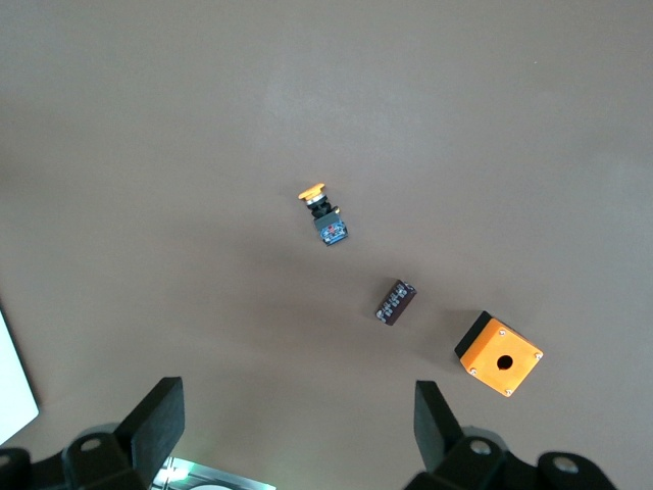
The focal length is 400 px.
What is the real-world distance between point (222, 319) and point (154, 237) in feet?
0.506

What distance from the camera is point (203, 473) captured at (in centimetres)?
63.6

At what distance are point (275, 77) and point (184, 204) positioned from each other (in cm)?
21.6

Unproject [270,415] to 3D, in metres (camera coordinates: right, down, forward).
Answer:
(-0.091, 0.264, 0.613)

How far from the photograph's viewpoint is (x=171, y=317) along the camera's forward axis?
58.8cm

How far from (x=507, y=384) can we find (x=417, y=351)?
0.416ft

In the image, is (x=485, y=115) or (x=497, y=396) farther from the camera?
(x=497, y=396)

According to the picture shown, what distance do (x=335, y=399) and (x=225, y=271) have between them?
25.7 centimetres

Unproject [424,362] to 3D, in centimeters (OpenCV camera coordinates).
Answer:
(14.4, 17.4, 59.0)

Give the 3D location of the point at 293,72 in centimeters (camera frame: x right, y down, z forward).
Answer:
(-4.7, -22.9, 52.0)

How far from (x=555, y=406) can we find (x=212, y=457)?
54.2 centimetres

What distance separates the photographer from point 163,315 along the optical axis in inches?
23.15

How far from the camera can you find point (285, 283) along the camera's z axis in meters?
0.573

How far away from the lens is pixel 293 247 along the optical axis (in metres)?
0.563

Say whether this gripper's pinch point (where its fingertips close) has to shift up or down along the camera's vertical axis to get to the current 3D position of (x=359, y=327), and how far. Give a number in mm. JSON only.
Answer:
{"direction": "down", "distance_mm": 59}

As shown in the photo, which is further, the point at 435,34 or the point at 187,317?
the point at 187,317

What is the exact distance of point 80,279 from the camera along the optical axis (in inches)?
22.88

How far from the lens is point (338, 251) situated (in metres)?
0.563

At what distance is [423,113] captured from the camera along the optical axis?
0.525m

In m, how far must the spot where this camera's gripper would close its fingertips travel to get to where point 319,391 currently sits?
0.468

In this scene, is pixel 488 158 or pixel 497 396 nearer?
pixel 488 158

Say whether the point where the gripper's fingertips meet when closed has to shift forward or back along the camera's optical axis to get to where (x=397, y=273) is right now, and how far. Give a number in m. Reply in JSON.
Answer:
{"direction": "forward", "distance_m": 0.402}

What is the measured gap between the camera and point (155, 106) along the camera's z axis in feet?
1.748

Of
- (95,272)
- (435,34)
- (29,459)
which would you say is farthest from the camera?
(95,272)

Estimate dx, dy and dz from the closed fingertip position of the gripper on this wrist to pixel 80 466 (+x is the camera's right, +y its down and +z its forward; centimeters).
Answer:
(-5.2, -0.5, -6.6)

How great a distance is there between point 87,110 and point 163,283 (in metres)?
0.260

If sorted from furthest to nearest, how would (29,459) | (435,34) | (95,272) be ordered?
(95,272)
(435,34)
(29,459)
